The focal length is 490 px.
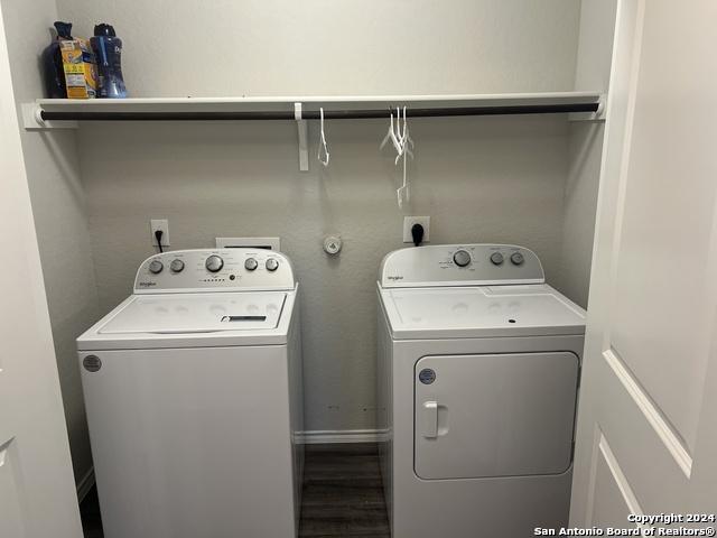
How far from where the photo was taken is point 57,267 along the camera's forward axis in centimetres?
184

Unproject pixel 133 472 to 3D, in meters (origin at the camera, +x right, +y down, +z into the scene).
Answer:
(-0.71, 0.64, 1.54)

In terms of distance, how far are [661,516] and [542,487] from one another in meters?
0.91

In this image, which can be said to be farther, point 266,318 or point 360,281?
point 360,281

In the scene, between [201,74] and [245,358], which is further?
[201,74]

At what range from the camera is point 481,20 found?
6.25ft

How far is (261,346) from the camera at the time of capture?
1.45 meters

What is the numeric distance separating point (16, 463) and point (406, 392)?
38.7 inches

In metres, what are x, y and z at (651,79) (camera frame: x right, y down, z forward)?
(0.49, -0.32, 0.81)

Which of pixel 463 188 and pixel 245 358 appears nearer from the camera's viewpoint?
pixel 245 358

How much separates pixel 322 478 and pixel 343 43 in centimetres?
182

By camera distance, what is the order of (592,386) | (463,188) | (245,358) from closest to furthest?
(592,386)
(245,358)
(463,188)

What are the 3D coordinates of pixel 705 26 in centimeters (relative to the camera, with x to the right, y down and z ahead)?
(47, -33, 66)

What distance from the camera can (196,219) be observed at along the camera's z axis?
81.4 inches

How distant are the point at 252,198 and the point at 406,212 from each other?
656mm

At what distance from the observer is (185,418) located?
4.90 feet

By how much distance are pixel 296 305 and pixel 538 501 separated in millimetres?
1076

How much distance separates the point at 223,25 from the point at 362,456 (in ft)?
6.35

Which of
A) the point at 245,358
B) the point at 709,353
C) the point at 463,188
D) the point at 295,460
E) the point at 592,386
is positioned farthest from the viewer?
the point at 463,188

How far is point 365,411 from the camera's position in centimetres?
234

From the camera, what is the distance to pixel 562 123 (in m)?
2.01

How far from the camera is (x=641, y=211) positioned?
0.84m

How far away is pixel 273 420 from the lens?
1513mm
